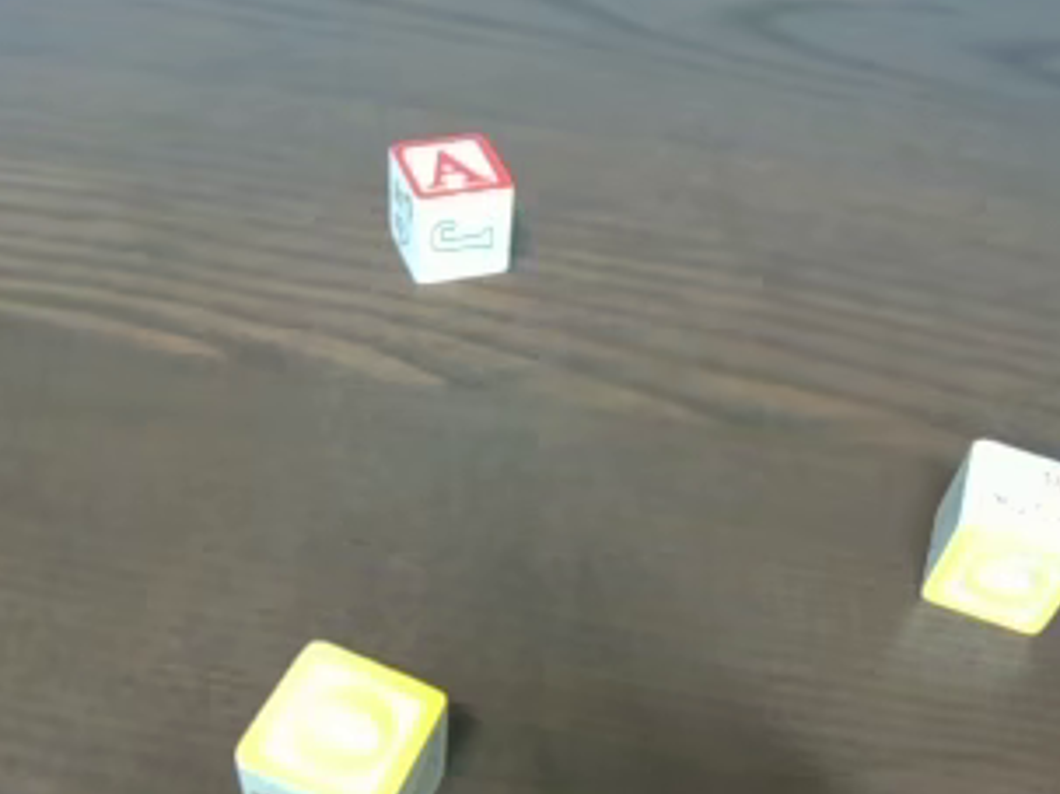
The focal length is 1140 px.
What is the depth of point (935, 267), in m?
0.373
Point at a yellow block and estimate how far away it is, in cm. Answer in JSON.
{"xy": [341, 732], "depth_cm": 20.7}
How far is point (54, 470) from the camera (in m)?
0.283
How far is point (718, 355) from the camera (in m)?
0.334
